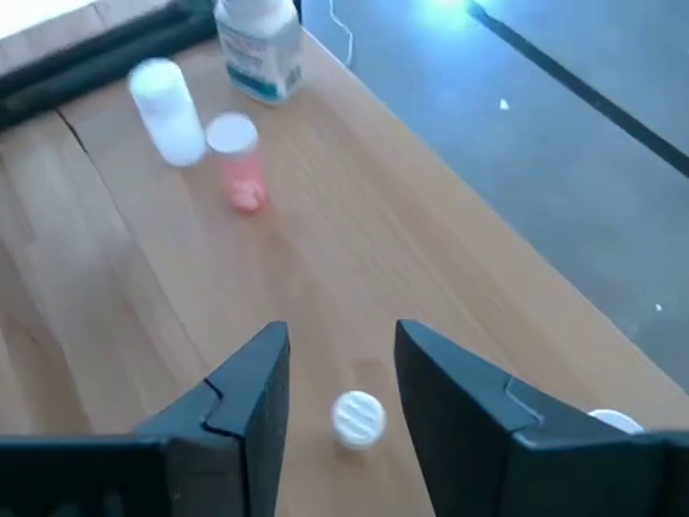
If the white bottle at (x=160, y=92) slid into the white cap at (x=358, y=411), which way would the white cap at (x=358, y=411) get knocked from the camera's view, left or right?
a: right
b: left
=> a
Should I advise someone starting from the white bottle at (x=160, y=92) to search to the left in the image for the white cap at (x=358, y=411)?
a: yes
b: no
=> b
